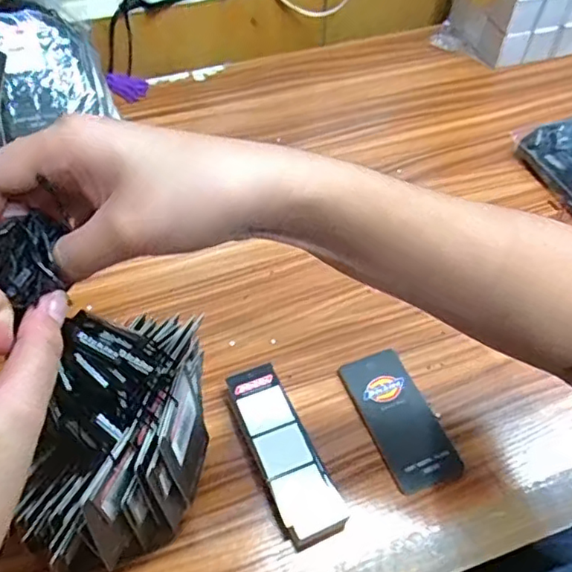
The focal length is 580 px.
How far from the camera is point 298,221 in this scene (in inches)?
9.86

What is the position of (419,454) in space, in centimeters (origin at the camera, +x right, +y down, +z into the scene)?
(9.7, 12.3, 42.0)

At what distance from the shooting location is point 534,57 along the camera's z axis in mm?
751

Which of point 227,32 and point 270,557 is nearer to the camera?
point 270,557

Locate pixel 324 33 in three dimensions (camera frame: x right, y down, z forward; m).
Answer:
(0.051, -0.332, 0.778)

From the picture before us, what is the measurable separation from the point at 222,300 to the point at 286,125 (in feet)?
0.871

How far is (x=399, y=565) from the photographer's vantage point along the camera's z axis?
379 millimetres

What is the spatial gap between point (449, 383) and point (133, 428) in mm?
274

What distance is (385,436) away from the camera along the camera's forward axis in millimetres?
432

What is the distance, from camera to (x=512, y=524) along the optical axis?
1.315ft

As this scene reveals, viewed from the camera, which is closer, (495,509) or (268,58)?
(495,509)

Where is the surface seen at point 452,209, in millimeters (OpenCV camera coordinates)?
(79, -36, 277)

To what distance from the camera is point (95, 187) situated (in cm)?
23.0

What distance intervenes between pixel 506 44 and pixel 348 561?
632 mm

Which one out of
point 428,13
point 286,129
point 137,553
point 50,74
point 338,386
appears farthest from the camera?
point 428,13

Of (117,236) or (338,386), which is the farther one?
(338,386)

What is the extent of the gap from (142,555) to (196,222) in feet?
0.842

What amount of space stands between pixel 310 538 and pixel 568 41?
0.686 m

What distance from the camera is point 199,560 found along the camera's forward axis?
0.376 metres

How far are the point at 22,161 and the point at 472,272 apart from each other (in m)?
0.206

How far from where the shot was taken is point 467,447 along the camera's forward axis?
1.409ft

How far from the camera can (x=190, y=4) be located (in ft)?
2.240

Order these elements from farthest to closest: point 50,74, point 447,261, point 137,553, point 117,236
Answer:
point 50,74
point 137,553
point 447,261
point 117,236
